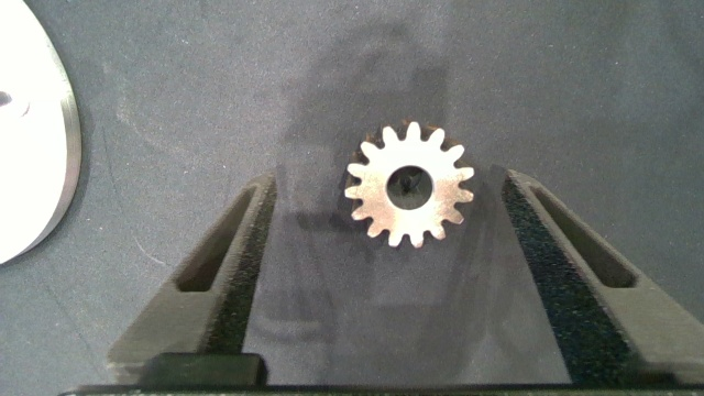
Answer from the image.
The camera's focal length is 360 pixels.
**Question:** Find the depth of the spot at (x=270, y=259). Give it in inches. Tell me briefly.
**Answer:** The depth is 6.0 inches.

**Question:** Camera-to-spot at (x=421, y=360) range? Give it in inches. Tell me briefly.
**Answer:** The spot at (x=421, y=360) sits about 6.4 inches away.

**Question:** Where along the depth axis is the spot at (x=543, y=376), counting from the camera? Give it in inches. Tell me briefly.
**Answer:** It's 6.4 inches away.

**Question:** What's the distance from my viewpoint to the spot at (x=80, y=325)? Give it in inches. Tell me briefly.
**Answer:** It's roughly 6.5 inches from the lens.

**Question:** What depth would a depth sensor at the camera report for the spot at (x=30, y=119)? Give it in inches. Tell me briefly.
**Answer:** Roughly 5.2 inches from the viewpoint.

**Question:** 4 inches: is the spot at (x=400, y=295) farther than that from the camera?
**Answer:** yes

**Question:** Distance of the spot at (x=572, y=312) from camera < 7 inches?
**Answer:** yes

